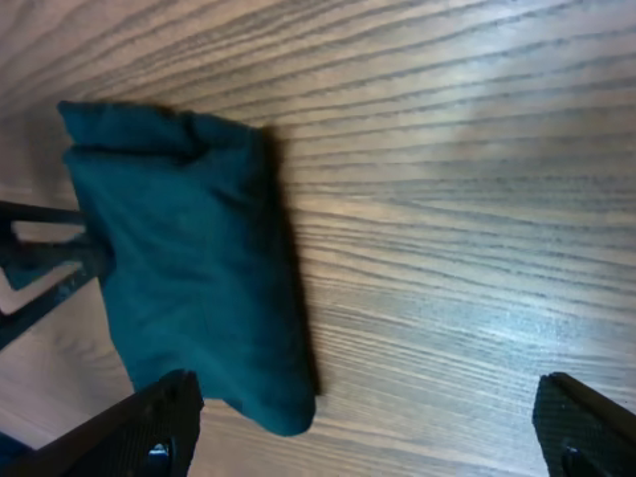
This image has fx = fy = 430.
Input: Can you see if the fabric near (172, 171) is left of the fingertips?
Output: Yes.
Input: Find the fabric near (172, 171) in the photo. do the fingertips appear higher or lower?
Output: The fingertips are lower in the photo.
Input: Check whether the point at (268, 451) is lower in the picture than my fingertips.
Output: Yes.
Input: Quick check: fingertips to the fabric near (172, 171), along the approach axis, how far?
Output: 15.7 centimeters in the pointing direction.
